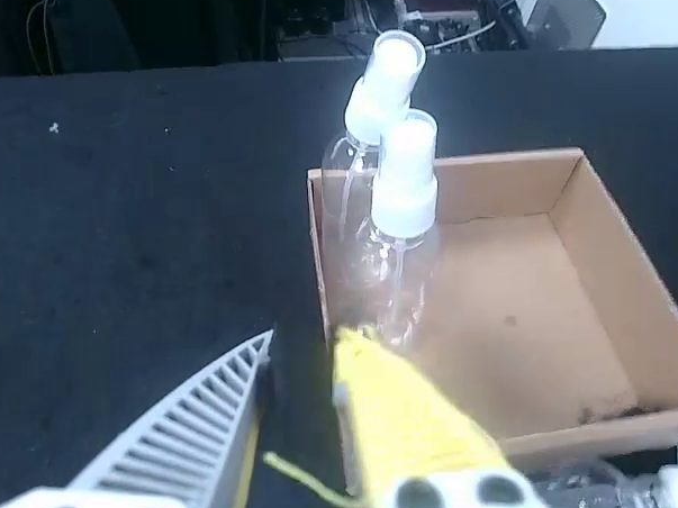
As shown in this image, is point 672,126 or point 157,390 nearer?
point 157,390

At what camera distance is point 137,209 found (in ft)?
1.041

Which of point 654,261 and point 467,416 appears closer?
point 467,416

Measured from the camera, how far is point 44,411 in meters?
0.253

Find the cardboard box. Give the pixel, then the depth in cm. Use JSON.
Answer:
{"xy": [614, 254], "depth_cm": 26.4}

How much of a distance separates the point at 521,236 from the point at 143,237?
0.226m

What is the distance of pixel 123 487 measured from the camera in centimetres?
7.8

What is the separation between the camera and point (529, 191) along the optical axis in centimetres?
29.9

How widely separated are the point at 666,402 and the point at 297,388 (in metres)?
0.171

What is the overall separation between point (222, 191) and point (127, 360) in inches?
4.62

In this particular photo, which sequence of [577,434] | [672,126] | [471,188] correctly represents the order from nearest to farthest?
[577,434] → [471,188] → [672,126]

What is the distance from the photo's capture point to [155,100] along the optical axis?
0.368 metres

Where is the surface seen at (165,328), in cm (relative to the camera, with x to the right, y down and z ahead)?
(-9.3, 4.0, 27.6)

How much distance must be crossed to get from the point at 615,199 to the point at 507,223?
0.077 meters

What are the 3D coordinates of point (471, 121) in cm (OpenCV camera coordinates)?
(9.4, -9.4, 36.5)

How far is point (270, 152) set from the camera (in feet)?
1.125

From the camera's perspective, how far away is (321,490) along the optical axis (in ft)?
0.771

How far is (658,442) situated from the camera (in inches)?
8.86
